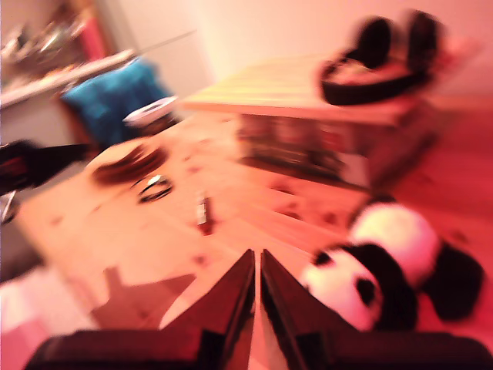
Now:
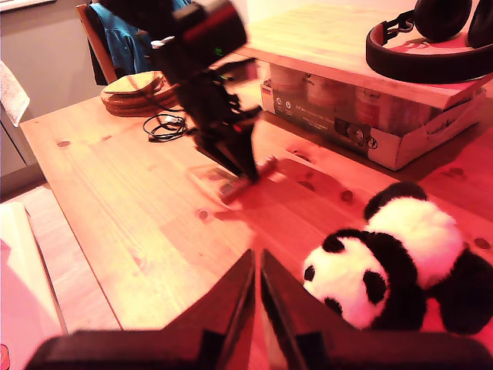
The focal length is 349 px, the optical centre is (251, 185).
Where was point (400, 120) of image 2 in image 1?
[363, 142]
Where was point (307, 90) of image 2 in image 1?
[276, 131]
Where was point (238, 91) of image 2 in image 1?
[216, 142]
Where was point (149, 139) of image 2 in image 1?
[139, 201]
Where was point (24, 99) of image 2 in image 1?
hidden
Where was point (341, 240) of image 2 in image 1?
[328, 254]
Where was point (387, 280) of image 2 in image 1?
[378, 284]
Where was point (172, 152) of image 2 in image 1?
[162, 208]
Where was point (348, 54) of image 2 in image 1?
[303, 94]
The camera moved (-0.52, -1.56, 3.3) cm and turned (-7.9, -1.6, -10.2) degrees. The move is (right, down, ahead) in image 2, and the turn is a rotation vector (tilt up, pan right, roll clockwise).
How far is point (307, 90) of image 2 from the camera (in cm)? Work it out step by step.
Same point in image 1: (276, 131)
Lens distortion: small
With the camera's turn undone = (276, 131) rotated by (7.9, 1.6, 10.2) degrees = (301, 87)
Disparity in x = 301 - 307 = -6 px, too small to triangulate
Depth ≈ 57.2 cm
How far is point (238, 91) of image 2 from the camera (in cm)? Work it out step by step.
Same point in image 1: (216, 142)
Lens distortion: small
With the camera's turn undone = (216, 142) rotated by (7.9, 1.6, 10.2) degrees = (238, 88)
Disparity in y = 88 - 91 = -3 px, too small to triangulate
Depth ≈ 80.4 cm
